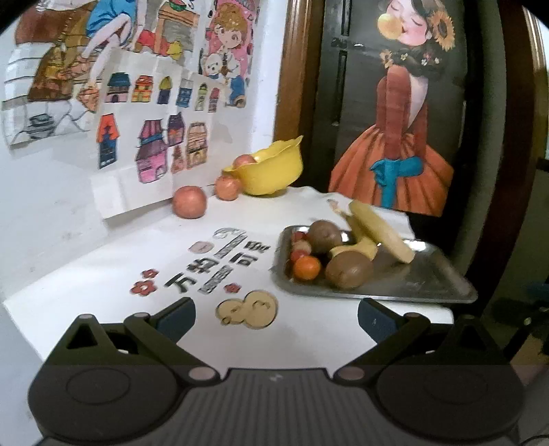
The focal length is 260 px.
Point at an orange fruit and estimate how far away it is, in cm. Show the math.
Location: (307, 267)
Edges: (307, 255), (307, 280)
Apparent span = 280 − 255 = 25 px
Real span ≈ 3.1 cm
Depth = focal length × real span / apparent span = 260 × 3.1 / 25 = 32.2 cm
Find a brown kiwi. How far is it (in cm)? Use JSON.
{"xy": [323, 236], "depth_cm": 35.8}
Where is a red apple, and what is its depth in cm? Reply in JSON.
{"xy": [189, 203], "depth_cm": 44.5}
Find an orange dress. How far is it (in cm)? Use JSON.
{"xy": [422, 194], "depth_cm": 100.9}
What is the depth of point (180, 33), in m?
0.336
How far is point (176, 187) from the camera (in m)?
0.476
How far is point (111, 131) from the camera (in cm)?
29.4
